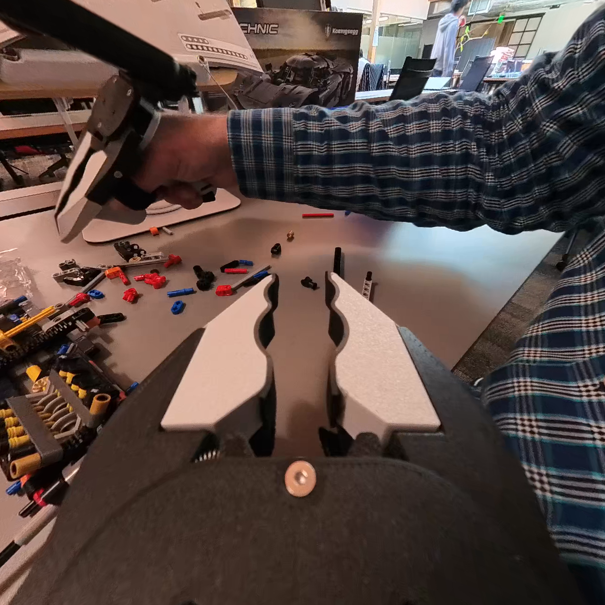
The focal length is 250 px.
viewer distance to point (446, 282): 26 cm
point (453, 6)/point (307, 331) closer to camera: Point (307, 331)
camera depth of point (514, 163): 23 cm
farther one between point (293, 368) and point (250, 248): Point (250, 248)
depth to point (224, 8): 39 cm
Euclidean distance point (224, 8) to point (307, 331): 52 cm
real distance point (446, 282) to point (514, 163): 12 cm
